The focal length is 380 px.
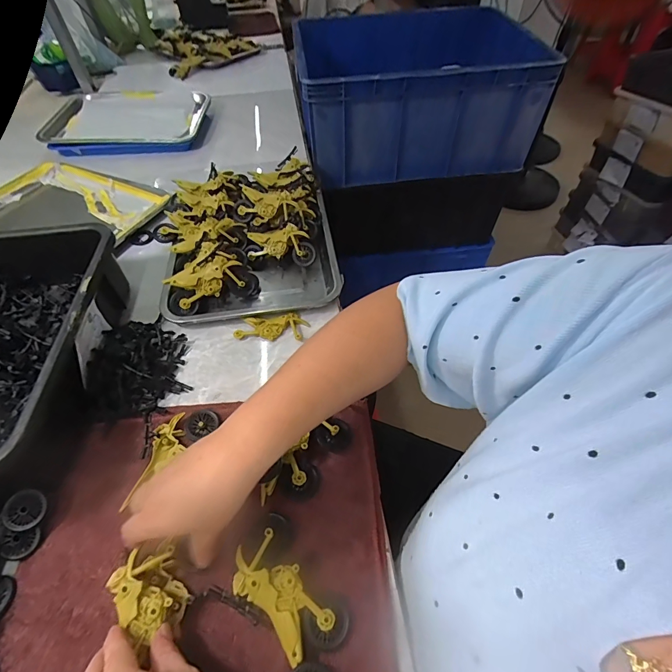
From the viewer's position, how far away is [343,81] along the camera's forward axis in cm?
72.1

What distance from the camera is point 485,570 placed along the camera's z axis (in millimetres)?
236

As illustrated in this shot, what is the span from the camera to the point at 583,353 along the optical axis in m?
0.222

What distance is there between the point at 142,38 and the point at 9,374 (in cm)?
149.7

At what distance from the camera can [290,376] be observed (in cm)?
30.5

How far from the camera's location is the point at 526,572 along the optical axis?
0.700 feet

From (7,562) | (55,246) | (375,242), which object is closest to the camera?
(7,562)

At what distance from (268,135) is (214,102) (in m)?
0.197

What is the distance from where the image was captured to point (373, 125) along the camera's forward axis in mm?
812

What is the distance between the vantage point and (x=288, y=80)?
1.195m

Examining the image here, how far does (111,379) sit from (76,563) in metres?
0.189

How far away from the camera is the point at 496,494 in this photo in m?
0.253

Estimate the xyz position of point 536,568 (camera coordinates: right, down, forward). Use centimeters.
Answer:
(11.2, 12.9, 21.0)

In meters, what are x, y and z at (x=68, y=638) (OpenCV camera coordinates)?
(-0.227, 0.257, 0.320)

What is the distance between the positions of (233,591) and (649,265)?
38.4 cm

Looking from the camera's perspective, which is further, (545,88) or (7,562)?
(545,88)

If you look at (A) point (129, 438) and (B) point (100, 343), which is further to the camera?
(B) point (100, 343)

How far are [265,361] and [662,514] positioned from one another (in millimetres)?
408

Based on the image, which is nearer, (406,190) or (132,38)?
(406,190)

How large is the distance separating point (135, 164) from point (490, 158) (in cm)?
82.6

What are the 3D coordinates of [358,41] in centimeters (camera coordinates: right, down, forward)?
(6.4, -81.9, 104.7)

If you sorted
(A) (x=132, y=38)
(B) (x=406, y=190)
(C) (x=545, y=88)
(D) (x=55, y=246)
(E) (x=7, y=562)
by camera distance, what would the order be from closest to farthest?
(E) (x=7, y=562) → (D) (x=55, y=246) → (C) (x=545, y=88) → (B) (x=406, y=190) → (A) (x=132, y=38)

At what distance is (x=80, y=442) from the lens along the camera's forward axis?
42.0 centimetres
